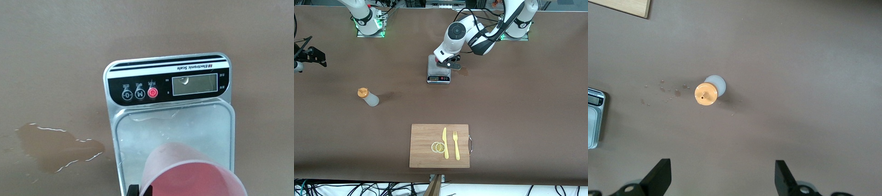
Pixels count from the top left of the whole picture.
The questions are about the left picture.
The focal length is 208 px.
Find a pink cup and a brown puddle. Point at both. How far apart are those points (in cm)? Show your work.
Pink cup: pixel (197, 189), depth ~ 21.4 cm
Brown puddle: pixel (58, 148), depth ~ 26.6 cm
Difference across the image ~ 17.2 cm
Depth difference = 26.6 - 21.4 = 5.2 cm
Distance = sqrt(difference across the image**2 + depth difference**2) = sqrt(17.2**2 + 5.2**2) = 18.0 cm
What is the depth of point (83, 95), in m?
0.251
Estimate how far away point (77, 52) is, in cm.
23.6
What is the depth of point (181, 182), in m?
0.228
